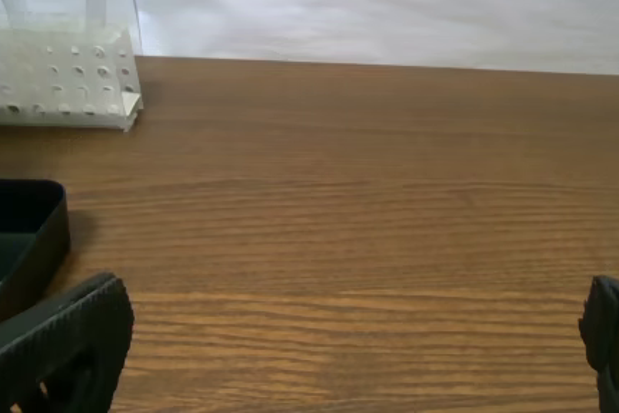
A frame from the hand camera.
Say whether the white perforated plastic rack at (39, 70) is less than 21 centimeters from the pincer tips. no
